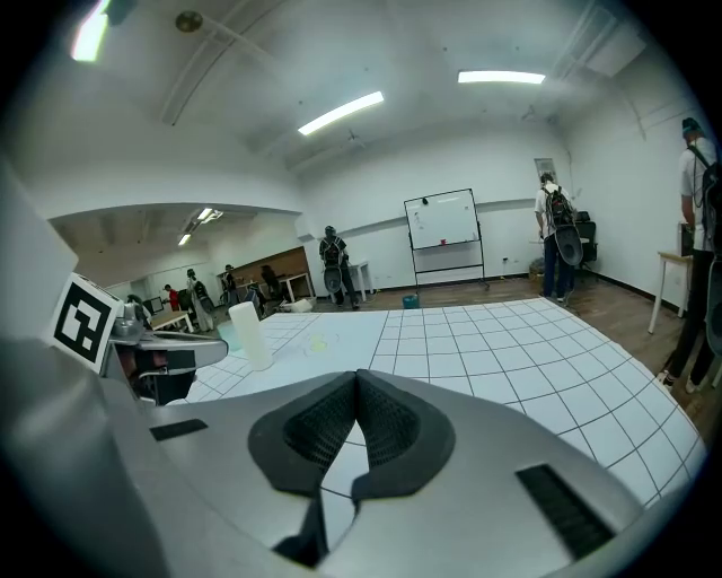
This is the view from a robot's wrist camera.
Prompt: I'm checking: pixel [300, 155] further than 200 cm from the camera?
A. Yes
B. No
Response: A. Yes

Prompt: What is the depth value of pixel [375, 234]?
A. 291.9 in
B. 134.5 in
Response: B. 134.5 in

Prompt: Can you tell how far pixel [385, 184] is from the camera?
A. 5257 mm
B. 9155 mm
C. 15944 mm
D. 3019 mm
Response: D. 3019 mm

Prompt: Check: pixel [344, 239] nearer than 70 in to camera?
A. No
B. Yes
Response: A. No

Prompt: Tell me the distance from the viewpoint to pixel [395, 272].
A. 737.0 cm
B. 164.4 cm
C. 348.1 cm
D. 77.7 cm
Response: C. 348.1 cm

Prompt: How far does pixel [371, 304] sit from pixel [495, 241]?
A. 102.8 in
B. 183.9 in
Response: A. 102.8 in

